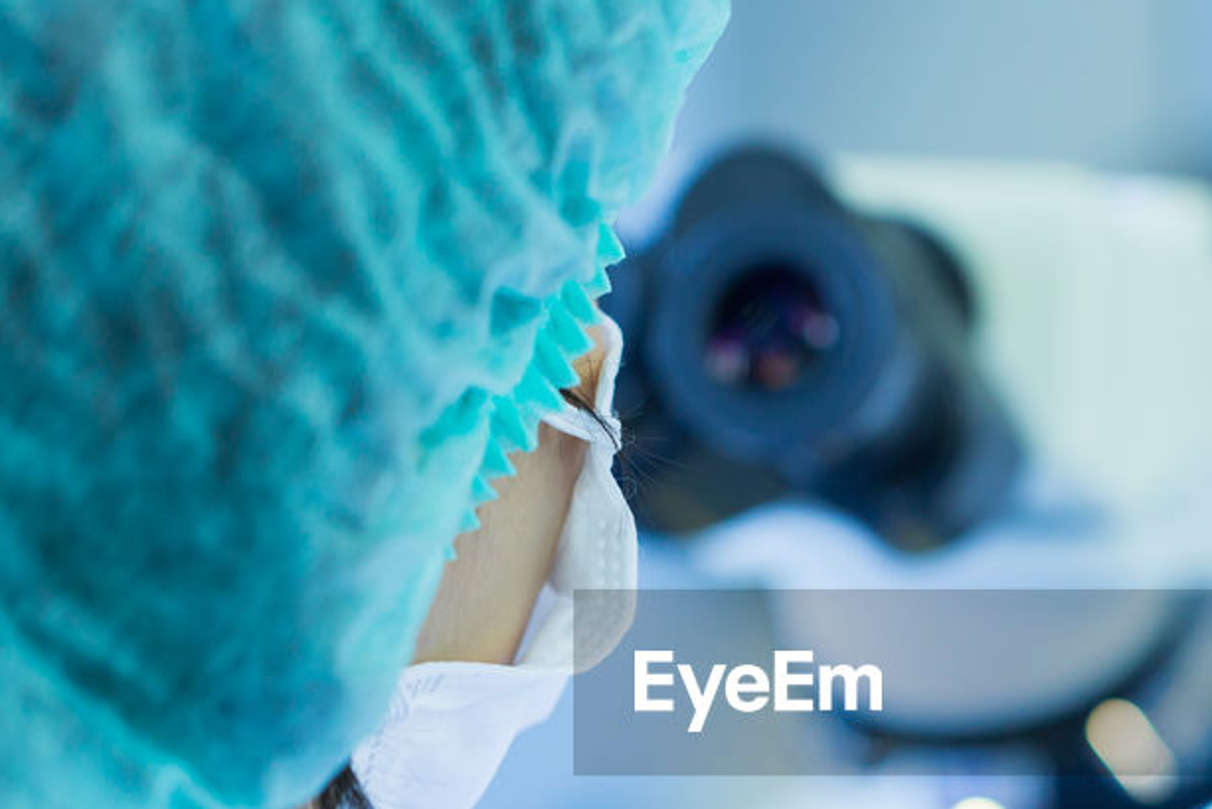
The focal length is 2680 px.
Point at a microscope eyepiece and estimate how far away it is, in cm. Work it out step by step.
Pixel: (809, 362)
Edges: (657, 242), (991, 515)
Size in the image = √((991 − 657)² + (515 − 242)²) = 431 px
True size ≈ 7.6 cm
Distance = focal length × true size / size in the image = 2680 × 7.6 / 431 = 47.3 cm
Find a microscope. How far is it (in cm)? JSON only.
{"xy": [1094, 705], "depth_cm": 56.9}
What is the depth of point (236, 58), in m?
0.33
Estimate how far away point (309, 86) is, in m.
0.33
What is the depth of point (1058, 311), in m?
0.52
